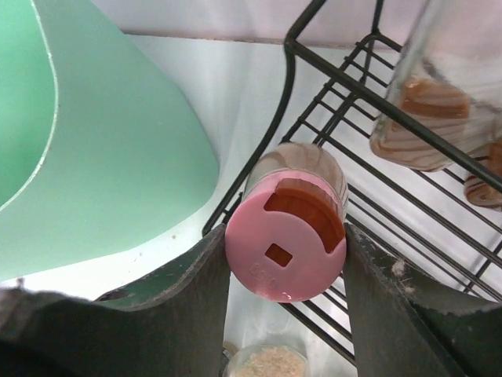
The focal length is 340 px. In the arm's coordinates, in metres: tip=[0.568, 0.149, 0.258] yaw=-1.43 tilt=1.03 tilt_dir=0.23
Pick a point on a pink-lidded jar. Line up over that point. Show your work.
Pink-lidded jar: pixel (284, 231)
Going straight down, the gripper lands at: (287, 228)
Gap right in the picture ≈ 0.004 m
Gap up in the picture ≈ -0.002 m
Picture right, in the arm's axes = (cos(yaw), sin(yaw)) = (cos(-1.43), sin(-1.43)) = (0.140, -0.990)
Picture up, in the arm's axes = (-sin(yaw), cos(yaw)) = (0.990, 0.140)
Move = gap right × picture right + gap up × picture up = 0.004 × (0.140, -0.990) + (-0.002) × (0.990, 0.140) = (-0.001, -0.004) m
Goal = tip + move = (0.568, 0.149) + (-0.001, -0.004) = (0.567, 0.145) m
Distance to move = √((-0.001)² + (-0.004)²) = 0.004 m
Lined up already (within 0.02 m)? 0.004 < 0.02, so yes
